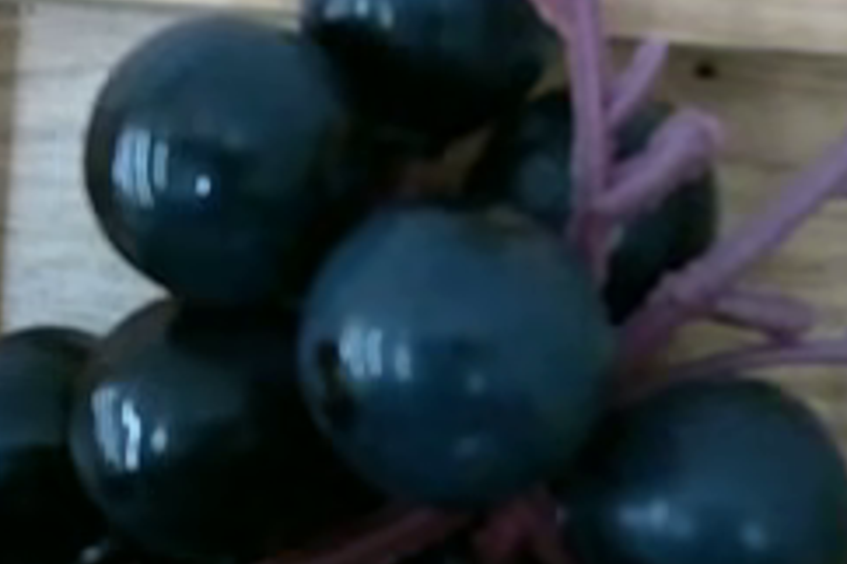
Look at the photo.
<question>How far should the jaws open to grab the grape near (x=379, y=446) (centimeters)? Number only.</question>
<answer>2.0</answer>
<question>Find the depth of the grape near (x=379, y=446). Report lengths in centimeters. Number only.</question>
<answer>8.3</answer>
